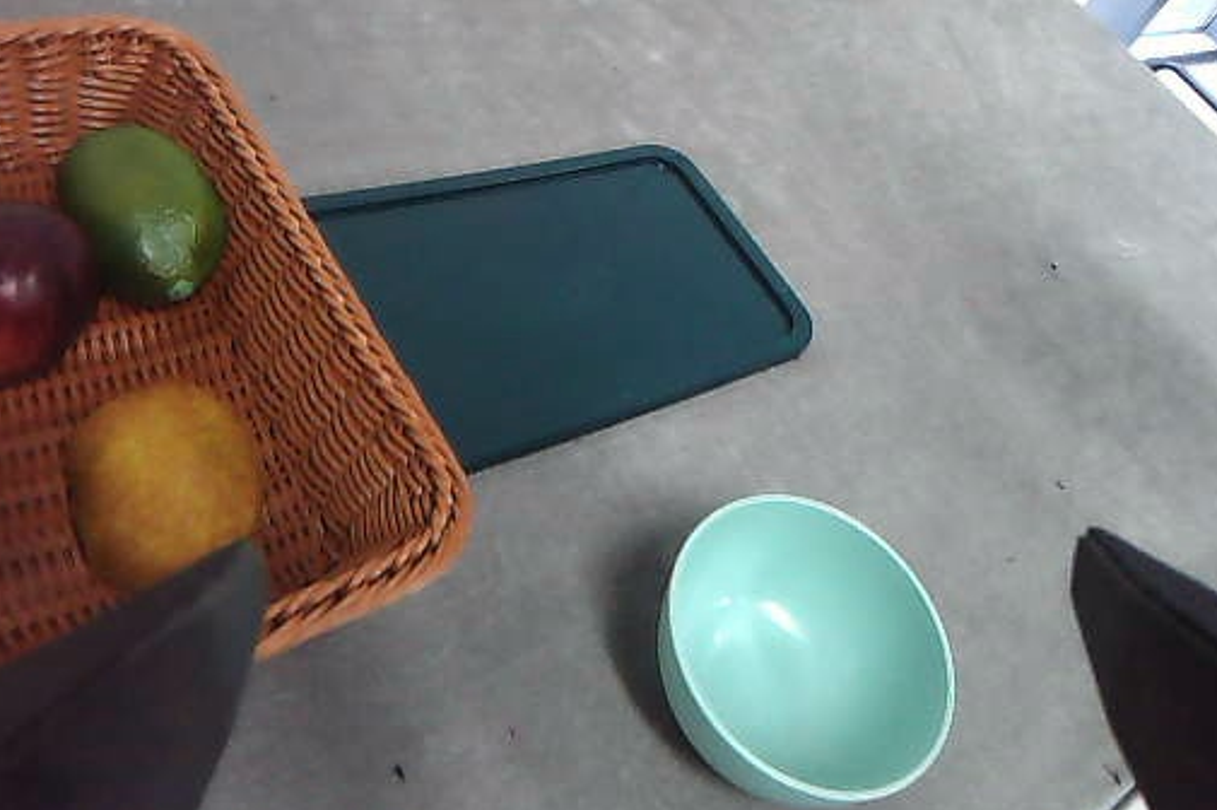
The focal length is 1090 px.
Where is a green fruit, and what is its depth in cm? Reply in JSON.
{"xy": [133, 186], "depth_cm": 42.6}
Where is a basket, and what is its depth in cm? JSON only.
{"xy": [369, 505], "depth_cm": 40.9}
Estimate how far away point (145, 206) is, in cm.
42.3
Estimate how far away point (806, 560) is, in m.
0.47
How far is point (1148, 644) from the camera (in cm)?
10.4
